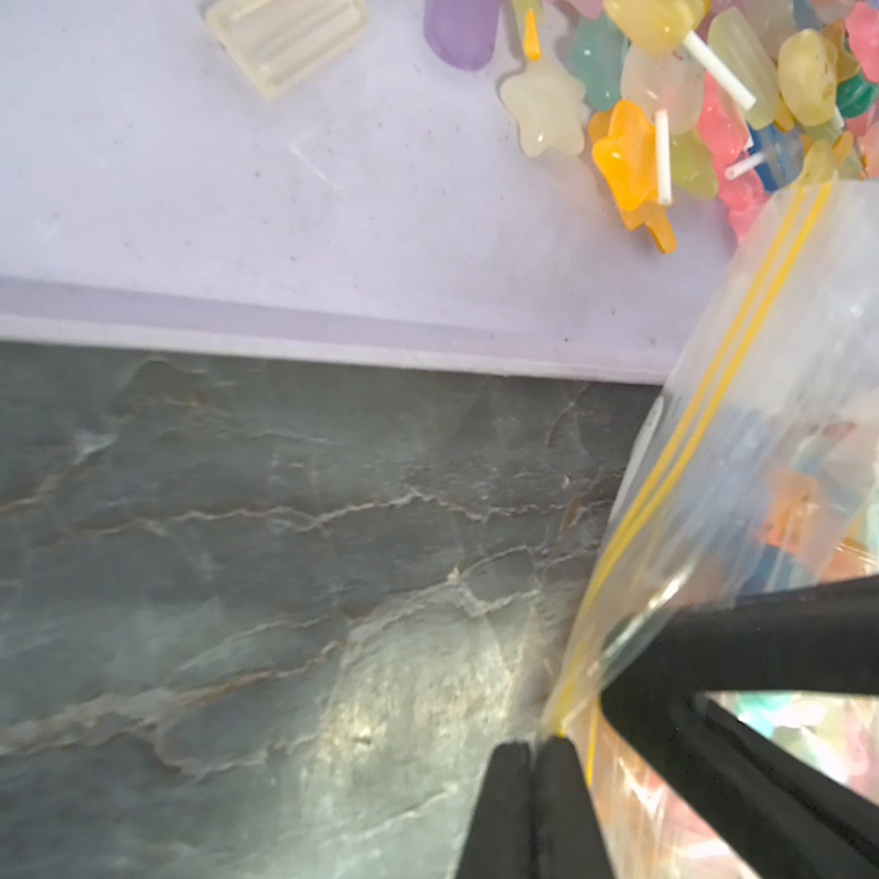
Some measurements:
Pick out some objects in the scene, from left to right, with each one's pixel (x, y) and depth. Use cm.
green plastic charm: [596, 56], 13.9 cm
green plastic charm: [692, 171], 15.3 cm
yellow lollipop charm: [806, 62], 16.5 cm
green plastic charm: [856, 95], 18.5 cm

